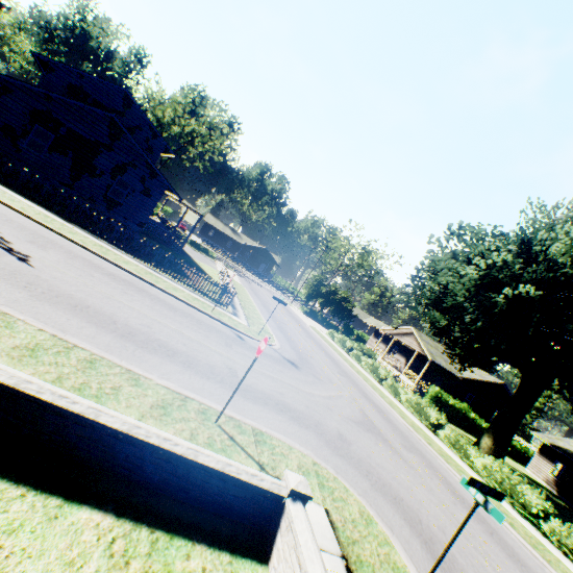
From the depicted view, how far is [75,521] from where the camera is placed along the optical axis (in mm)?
4010

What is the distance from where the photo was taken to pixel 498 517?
5.64 meters

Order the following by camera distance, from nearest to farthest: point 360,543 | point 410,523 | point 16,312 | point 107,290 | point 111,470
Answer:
point 111,470 < point 360,543 < point 16,312 < point 410,523 < point 107,290

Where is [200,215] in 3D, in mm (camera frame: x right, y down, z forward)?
(-8125, -6731, 31460)

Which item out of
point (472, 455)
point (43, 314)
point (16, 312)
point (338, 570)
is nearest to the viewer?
point (338, 570)

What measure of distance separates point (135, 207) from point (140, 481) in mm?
22741

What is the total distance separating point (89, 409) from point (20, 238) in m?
10.1

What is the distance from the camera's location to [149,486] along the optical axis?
16.2 feet

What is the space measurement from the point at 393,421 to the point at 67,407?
18372 millimetres

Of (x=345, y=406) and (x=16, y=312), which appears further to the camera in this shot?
(x=345, y=406)

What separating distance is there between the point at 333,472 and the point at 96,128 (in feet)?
78.1

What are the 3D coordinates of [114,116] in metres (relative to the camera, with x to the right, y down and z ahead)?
(-11.00, -10.86, 21.20)

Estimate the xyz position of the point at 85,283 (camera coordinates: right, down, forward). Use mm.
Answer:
(-6727, -83, 11179)

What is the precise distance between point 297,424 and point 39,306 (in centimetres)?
784

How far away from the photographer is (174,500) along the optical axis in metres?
4.99

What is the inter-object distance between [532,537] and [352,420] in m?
8.64

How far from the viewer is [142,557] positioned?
4074 mm

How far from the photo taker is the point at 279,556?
194 inches

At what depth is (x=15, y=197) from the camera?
1572cm

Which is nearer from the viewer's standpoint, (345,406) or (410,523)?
(410,523)

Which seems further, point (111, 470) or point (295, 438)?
point (295, 438)

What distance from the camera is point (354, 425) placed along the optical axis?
14.1 metres

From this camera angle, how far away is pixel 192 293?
19.0 metres
